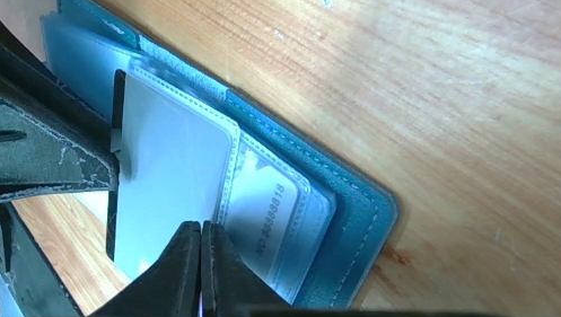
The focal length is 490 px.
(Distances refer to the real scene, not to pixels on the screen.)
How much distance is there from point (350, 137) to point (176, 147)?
59mm

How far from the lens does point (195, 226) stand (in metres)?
0.135

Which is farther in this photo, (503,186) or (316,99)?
(316,99)

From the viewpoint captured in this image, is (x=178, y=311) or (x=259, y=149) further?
(x=259, y=149)

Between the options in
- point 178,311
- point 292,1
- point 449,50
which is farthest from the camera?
point 292,1

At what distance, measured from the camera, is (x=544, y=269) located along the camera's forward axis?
0.096 metres

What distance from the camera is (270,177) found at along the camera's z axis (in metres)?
0.130

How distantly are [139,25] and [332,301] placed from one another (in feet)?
0.361

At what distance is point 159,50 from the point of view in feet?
0.511

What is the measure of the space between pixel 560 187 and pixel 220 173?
83 mm

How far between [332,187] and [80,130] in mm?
93

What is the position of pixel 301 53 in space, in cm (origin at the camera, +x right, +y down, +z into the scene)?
(0.5, -2.5, 12.1)

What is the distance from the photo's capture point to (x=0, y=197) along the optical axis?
16.1 centimetres

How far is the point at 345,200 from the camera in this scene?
120mm

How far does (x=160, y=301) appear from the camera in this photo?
0.081 metres

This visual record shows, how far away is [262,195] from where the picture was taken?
0.133 metres

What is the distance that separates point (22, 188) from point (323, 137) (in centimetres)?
11.2

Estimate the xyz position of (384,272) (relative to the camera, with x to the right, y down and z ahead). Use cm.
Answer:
(2.4, 2.8, 12.1)

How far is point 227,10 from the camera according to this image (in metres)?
0.134

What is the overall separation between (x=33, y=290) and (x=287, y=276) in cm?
31.3

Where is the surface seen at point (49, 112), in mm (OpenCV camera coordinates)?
(-78, -16, 155)

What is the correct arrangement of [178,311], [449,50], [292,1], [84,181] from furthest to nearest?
[84,181], [292,1], [449,50], [178,311]

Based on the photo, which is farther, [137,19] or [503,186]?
[137,19]
